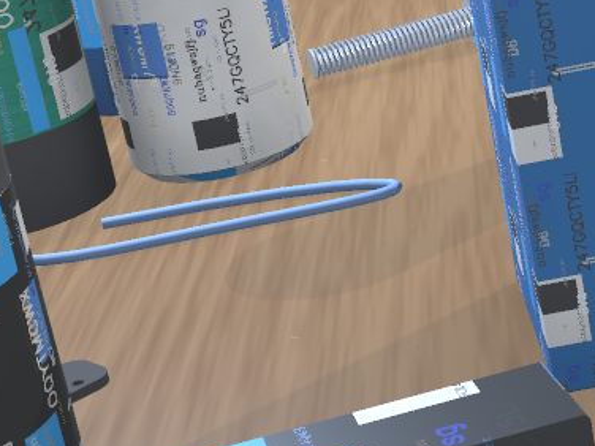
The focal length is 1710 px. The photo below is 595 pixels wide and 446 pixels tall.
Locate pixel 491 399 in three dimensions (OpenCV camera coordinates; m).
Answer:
(0.038, 0.035, 0.335)

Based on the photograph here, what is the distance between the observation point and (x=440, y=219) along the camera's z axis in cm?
64.0

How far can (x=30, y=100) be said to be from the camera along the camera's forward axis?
2.329 feet

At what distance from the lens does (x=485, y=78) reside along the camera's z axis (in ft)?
1.749

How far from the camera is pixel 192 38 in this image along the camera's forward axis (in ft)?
2.343

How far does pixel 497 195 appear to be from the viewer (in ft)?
2.138

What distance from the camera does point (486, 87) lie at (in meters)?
0.534

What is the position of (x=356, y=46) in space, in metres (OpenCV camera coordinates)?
(0.029, -0.087, 0.847)

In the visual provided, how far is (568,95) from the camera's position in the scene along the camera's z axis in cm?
45.6

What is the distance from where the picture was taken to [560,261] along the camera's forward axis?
1.546ft

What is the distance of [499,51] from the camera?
1.481 ft
